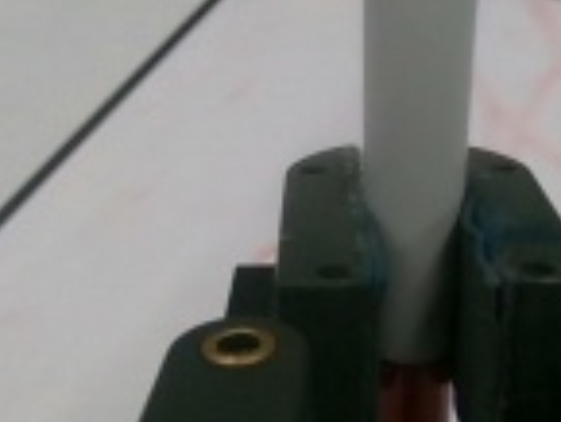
depth from camera for the board located at (114, 292)
Give it in m. Leave out the unit.
=> 0.159
Can you tell how far the surface at (17, 307) is from the camera? Give it in m. Leave out the unit.
=> 0.160
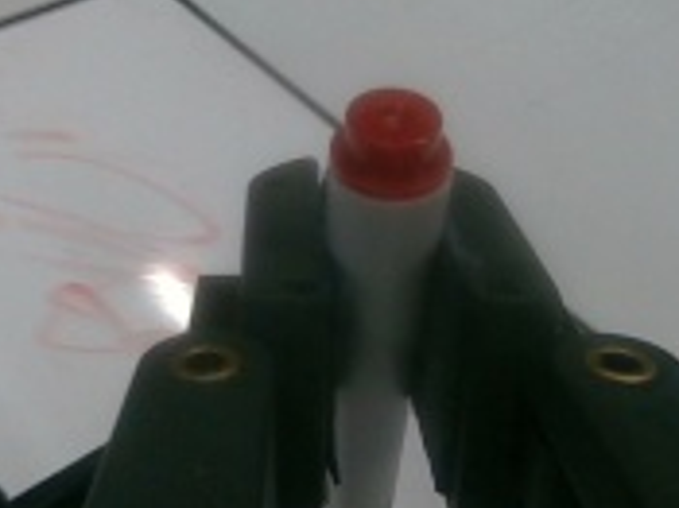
depth from camera for the red-capped white marker located at (382, 269)
Give it in m. Leave out the unit.
=> 0.087
Can you tell how far the surface at (541, 25) is from the camera? Give it in m. Leave out the unit.
=> 0.308
